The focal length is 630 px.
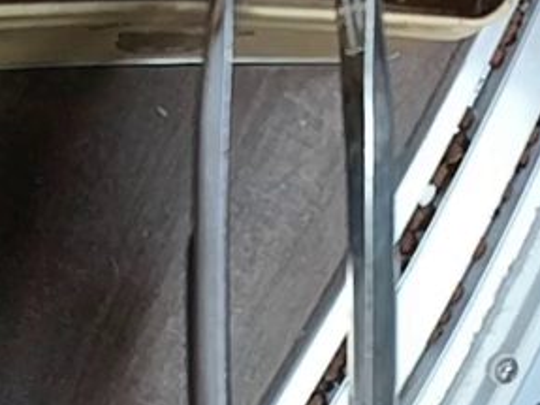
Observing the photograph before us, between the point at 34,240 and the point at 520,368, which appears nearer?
the point at 34,240

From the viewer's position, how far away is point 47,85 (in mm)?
173

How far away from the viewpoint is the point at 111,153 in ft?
0.589

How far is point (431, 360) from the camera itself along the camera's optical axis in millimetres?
214

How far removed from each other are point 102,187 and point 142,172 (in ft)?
0.041

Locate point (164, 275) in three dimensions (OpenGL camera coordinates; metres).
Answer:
(-0.031, -0.022, -0.186)

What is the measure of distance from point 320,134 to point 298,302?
0.053 m

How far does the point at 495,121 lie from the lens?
0.219 meters

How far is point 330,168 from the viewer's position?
0.200 m

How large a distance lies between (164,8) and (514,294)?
0.536 ft

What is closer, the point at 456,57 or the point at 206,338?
the point at 206,338

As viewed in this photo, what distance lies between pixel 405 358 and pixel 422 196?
0.185ft

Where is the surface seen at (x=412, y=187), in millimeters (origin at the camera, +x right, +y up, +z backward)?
(48, 5, -208)

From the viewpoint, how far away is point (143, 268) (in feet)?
0.604

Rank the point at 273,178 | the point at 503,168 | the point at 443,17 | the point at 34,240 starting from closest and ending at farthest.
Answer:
the point at 443,17 < the point at 34,240 < the point at 273,178 < the point at 503,168

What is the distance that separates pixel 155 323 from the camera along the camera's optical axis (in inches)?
7.31

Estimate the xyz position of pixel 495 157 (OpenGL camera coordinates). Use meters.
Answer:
(0.082, 0.016, -0.219)

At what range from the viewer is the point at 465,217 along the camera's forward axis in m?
0.215

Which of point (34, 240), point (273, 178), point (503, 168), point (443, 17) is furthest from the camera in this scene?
point (503, 168)

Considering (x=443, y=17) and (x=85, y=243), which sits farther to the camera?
(x=85, y=243)

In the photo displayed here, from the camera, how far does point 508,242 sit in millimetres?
221

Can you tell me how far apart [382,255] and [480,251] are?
0.157m

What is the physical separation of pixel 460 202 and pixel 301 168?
0.060m
